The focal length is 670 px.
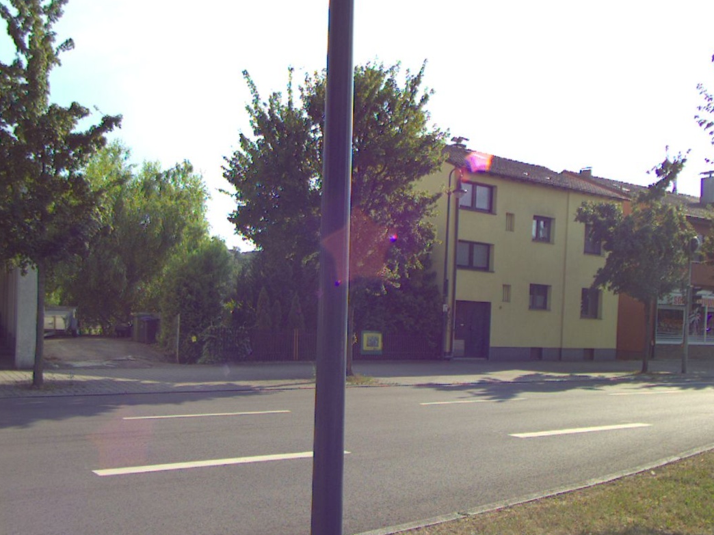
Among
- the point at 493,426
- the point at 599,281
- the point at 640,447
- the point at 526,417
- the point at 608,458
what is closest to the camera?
the point at 608,458

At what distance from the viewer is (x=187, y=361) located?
746 inches

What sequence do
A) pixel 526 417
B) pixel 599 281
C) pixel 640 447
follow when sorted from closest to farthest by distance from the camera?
pixel 640 447 < pixel 526 417 < pixel 599 281

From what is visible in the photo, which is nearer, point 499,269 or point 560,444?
point 560,444

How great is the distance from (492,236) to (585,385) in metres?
10.7

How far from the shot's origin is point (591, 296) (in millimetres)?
32040

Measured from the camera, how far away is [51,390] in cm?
1250

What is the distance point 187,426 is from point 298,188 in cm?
870

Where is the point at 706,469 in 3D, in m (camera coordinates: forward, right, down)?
(6.87, 3.37, 1.90)

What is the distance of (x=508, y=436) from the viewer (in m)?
9.20

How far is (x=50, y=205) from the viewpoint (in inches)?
528

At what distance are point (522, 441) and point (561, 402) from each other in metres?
4.92

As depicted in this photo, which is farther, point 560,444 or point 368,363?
point 368,363

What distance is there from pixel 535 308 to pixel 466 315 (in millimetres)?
3758

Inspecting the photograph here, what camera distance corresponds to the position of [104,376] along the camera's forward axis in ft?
47.8

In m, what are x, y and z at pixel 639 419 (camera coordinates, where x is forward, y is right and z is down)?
(11.11, 4.41, 2.34)

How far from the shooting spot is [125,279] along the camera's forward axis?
26643 mm

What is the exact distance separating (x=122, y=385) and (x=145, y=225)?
1398cm

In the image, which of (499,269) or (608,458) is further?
(499,269)

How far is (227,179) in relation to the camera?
56.9ft

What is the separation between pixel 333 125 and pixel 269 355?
19110 millimetres

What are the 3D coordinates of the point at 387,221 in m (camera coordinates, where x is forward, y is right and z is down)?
(18.89, 0.79, -1.20)

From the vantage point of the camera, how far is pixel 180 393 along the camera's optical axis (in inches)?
504
